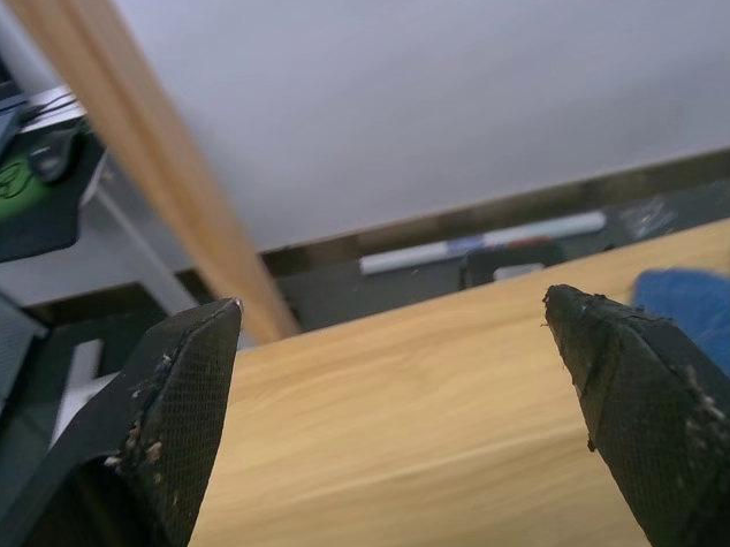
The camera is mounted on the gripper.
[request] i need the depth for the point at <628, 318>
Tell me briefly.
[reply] Measured from the camera, the point at <628, 318> is 7.8 centimetres away.
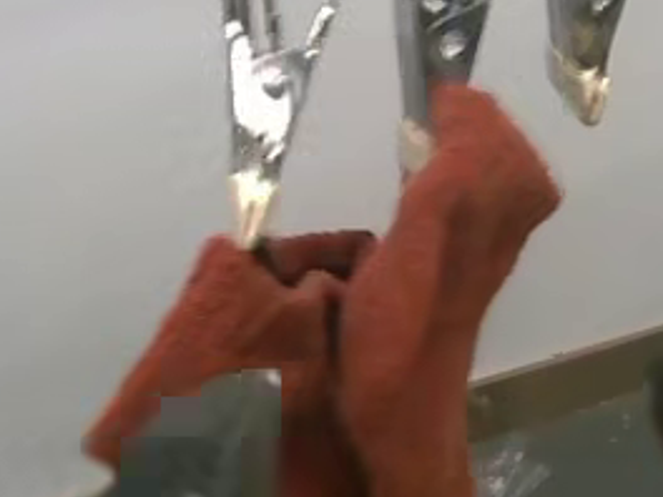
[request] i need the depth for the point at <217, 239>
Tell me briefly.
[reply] Measured from the camera, the point at <217, 239> is 23.0 centimetres away.
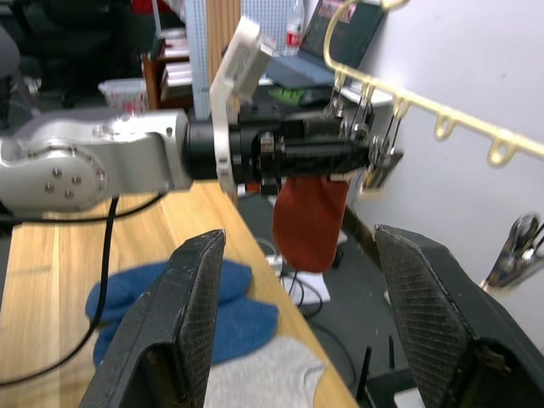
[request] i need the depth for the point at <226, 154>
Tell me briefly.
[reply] Measured from the camera, the point at <226, 154> is 23.9 centimetres away.
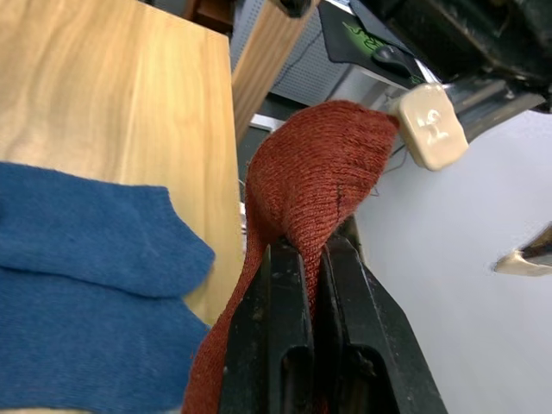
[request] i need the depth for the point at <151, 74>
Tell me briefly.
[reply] Measured from the camera, the point at <151, 74> is 37.1 centimetres away.
